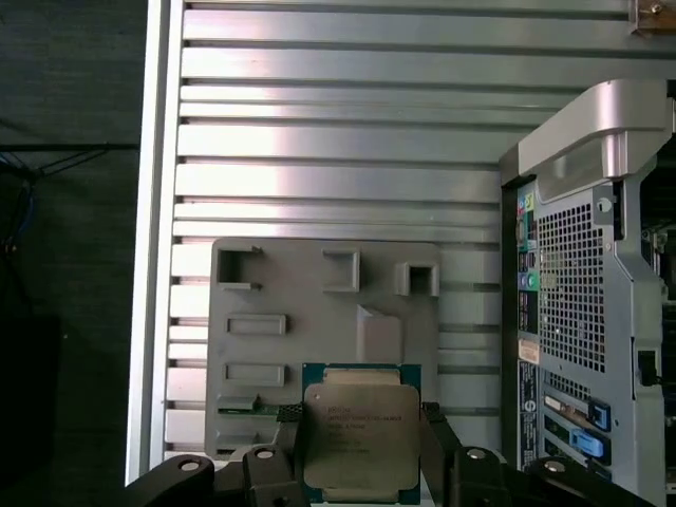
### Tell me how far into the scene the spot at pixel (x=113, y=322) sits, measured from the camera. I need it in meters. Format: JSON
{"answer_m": 1.232}

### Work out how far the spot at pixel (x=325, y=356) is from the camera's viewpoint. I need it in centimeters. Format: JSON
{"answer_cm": 39.7}

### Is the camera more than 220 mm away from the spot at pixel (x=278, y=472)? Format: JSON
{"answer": false}

